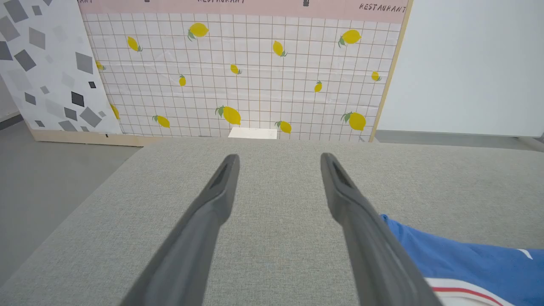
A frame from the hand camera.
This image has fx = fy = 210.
the spot at pixel [219, 144] observed depth - 433mm
the spot at pixel [291, 267] depth estimate - 217mm
camera-to-spot at pixel [213, 60] distance - 781mm
farthest of the spot at pixel [169, 71] and the spot at pixel [467, 288] - The spot at pixel [169, 71]
range to the spot at pixel [434, 63] - 886mm
